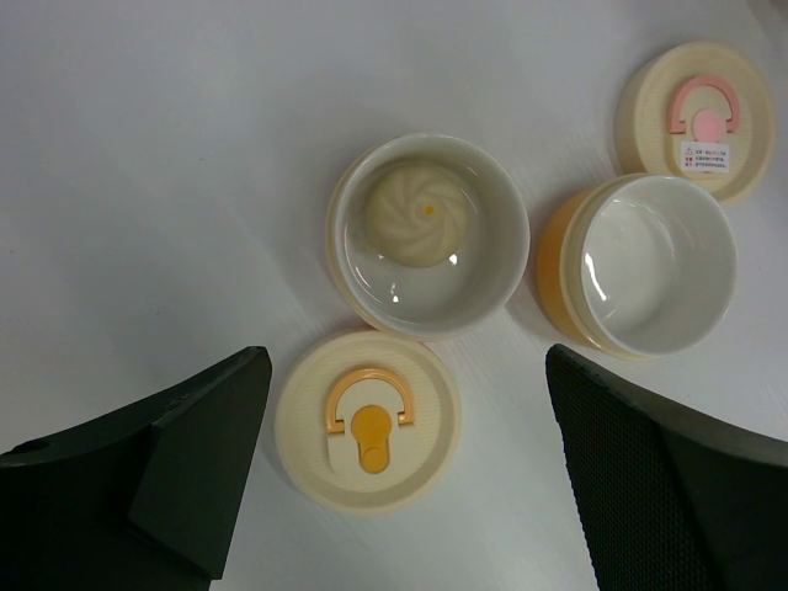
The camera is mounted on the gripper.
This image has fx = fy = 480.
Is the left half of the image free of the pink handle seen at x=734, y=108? yes
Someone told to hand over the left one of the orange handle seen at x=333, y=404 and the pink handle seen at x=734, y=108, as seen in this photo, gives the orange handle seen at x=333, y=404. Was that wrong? no
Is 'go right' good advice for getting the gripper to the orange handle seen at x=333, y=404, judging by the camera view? no
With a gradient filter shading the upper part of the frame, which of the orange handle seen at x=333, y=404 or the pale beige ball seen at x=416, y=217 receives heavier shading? the pale beige ball
